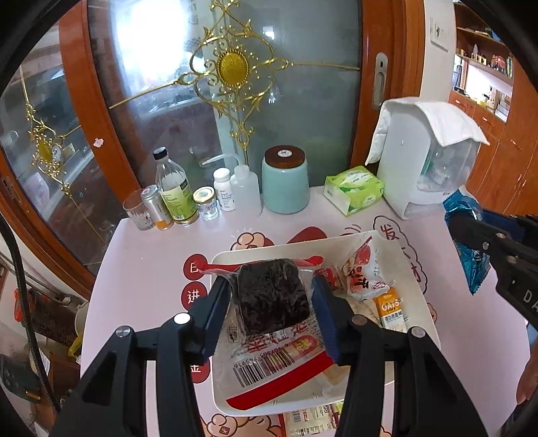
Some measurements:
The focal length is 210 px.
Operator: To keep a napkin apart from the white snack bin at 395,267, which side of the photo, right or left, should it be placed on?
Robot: Left
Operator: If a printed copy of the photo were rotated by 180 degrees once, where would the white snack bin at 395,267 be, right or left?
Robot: Left
